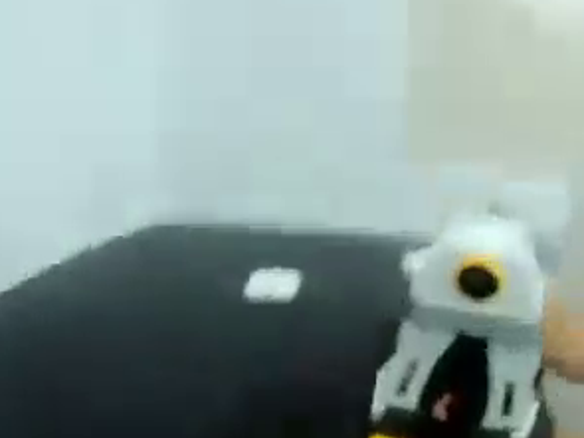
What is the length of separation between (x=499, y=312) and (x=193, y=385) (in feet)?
0.725

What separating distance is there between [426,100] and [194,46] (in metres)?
0.443

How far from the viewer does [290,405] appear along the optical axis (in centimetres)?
26.3

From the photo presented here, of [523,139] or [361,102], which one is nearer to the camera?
[523,139]

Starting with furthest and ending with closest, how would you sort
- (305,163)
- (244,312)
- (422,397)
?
1. (305,163)
2. (244,312)
3. (422,397)

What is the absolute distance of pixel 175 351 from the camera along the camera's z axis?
1.124 feet

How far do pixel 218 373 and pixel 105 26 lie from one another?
25.54 inches

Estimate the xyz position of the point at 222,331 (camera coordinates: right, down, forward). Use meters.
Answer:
(-0.066, 0.101, 0.376)

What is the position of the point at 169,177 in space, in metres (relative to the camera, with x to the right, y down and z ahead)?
(-0.255, -0.092, 0.844)

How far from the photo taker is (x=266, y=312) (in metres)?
0.414

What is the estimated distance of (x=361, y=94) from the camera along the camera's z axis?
675 mm

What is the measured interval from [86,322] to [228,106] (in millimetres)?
481

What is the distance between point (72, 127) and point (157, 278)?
0.336m

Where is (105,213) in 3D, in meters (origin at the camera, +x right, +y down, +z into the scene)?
(-0.354, -0.025, 0.742)

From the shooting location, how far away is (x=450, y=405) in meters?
0.214

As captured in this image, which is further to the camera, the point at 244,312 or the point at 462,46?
the point at 462,46

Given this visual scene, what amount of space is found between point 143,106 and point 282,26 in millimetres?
304

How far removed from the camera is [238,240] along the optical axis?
0.682 meters

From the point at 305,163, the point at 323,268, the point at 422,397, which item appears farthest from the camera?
the point at 305,163

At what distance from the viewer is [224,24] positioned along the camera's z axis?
72.4 centimetres

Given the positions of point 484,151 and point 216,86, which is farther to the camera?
point 216,86

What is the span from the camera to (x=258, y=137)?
0.757 metres

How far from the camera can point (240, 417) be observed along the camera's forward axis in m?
0.252
